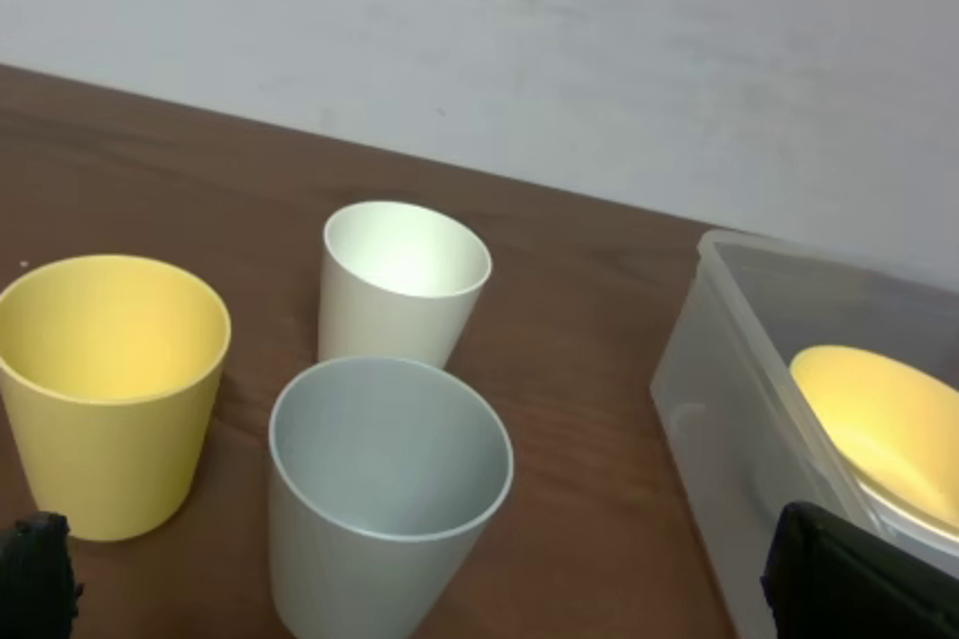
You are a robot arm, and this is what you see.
Operator: in the image, relative to the yellow bowl at (935, 456), is the container at (783, 299) left or right?
Robot: left
Operator: In the displayed image, does the yellow bowl at (935, 456) lie down or up relative to the container at (783, 299)?
Robot: down
